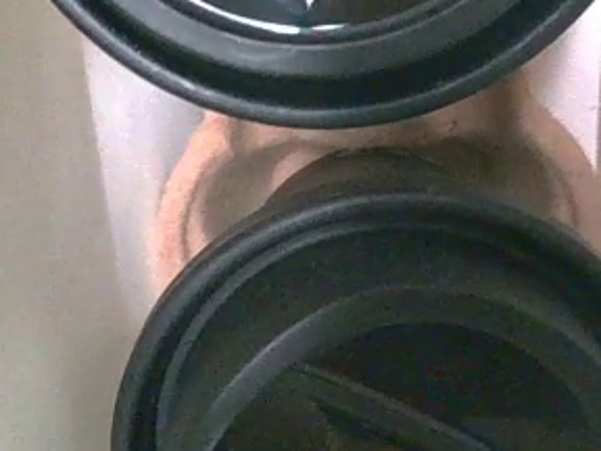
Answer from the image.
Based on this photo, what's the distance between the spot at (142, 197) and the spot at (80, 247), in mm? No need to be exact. 21
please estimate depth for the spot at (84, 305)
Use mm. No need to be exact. 225
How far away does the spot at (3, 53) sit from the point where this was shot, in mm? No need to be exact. 200
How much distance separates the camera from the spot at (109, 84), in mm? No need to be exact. 208
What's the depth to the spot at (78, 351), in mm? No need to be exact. 228
